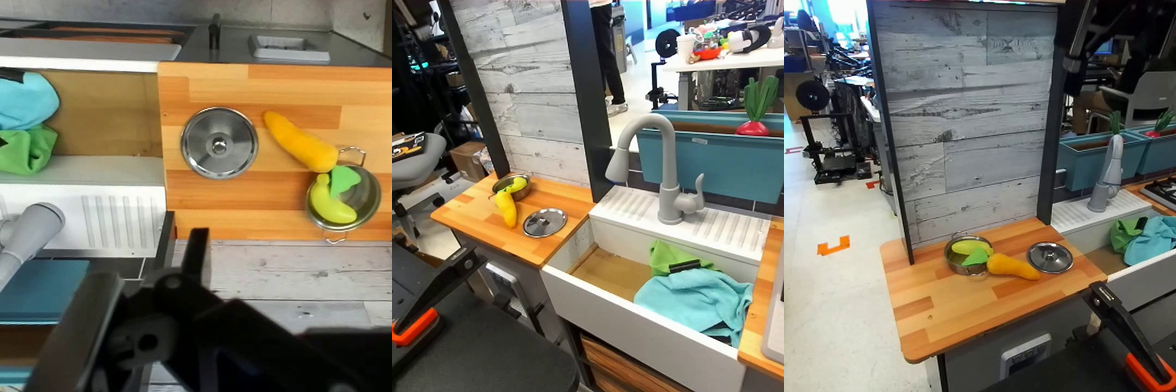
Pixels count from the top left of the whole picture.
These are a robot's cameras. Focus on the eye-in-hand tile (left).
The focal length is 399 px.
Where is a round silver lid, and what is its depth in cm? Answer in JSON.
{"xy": [231, 128], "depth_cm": 48.9}
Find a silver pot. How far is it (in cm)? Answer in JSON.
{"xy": [368, 191], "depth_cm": 51.9}
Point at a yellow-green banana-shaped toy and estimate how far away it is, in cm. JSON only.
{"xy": [331, 205], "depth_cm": 50.8}
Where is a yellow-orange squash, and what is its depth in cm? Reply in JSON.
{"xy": [301, 143], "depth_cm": 46.6}
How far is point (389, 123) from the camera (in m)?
0.501
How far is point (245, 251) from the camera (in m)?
0.561
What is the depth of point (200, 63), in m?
0.457
